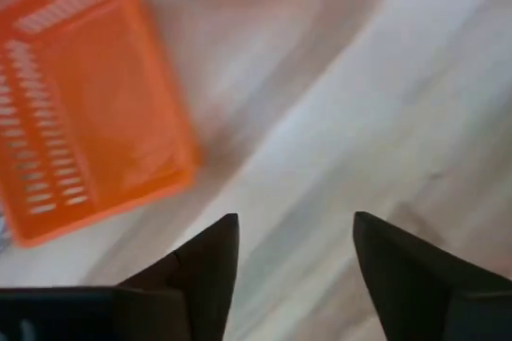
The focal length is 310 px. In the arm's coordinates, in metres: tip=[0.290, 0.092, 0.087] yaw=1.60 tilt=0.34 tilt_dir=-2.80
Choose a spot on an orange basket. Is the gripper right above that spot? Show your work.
Orange basket: pixel (84, 140)
Where the gripper would land: (299, 198)
Error right in the image ~ -0.153 m
Error up in the image ~ 0.041 m
Image right, in the arm's axes = (cos(yaw), sin(yaw)) = (cos(1.60), sin(1.60)) = (-0.029, 1.000)
Image up, in the arm's axes = (-sin(yaw), cos(yaw)) = (-1.000, -0.029)
Move = error right * image right + error up * image up = -0.153 * (-0.029, 1.000) + 0.041 * (-1.000, -0.029) = (-0.037, -0.154) m
New position = tip + move = (0.290, 0.092) + (-0.037, -0.154) = (0.253, -0.062) m
Length of the move = sqrt((-0.037)**2 + (-0.154)**2) = 0.158 m
Lined up (within 0.02 m)? 0.158 >= 0.02, so no
